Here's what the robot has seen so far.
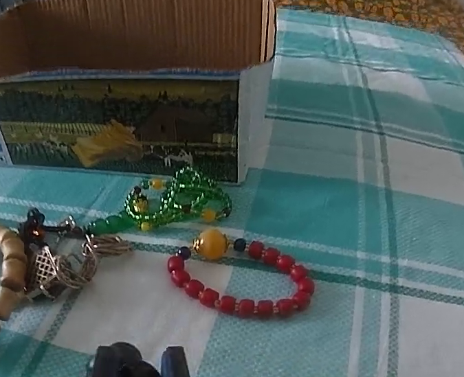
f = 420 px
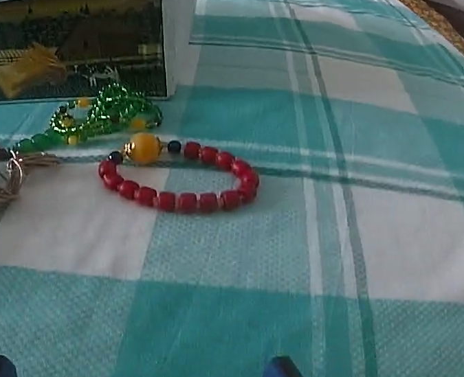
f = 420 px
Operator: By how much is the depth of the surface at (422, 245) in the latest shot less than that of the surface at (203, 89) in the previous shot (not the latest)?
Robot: 55mm.
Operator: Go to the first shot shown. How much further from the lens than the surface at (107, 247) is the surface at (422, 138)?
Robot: 128mm.
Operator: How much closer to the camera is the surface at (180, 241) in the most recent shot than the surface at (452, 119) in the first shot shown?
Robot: 221mm.
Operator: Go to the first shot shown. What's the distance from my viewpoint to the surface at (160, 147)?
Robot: 287mm.
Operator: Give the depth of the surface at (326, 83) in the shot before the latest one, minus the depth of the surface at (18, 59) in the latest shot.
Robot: 196mm.
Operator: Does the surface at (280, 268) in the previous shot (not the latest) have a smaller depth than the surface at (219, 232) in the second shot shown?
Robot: Nope.
